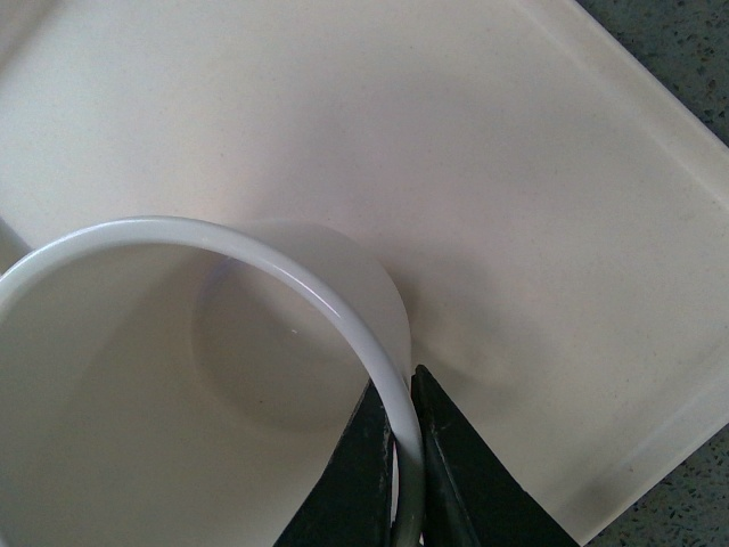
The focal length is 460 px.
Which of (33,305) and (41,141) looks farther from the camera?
(41,141)

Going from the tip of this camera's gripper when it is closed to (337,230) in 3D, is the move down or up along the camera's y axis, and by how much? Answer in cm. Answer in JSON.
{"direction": "up", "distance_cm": 4.1}

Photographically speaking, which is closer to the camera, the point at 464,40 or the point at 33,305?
the point at 33,305

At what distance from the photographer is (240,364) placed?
0.561 feet

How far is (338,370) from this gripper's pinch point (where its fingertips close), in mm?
73

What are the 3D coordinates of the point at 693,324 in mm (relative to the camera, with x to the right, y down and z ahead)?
(123, 17, 168)

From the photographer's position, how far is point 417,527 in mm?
77

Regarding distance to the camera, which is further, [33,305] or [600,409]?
[600,409]

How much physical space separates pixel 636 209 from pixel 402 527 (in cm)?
14.8

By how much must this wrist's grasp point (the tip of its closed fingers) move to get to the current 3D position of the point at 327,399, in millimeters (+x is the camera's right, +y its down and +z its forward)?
(-22, 23, 70)

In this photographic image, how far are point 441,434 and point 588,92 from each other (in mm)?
148

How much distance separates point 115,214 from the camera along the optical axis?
0.581 feet

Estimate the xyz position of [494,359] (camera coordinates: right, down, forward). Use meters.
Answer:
(0.049, 0.031, 0.172)

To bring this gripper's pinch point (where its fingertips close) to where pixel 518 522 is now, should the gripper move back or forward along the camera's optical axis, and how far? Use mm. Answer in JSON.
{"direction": "back", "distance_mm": 41}

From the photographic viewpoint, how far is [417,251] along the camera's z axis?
0.172 meters

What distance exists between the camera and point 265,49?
17.2 cm

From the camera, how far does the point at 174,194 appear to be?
176mm

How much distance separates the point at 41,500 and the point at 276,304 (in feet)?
0.297

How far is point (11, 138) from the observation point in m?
0.178

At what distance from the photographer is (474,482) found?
66mm

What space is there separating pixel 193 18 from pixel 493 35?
0.376ft

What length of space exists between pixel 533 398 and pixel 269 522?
4.10 inches

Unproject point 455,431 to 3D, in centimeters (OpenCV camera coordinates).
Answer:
(1.5, 2.6, 7.7)

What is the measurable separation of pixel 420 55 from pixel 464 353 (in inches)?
4.48

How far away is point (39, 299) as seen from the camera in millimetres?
84
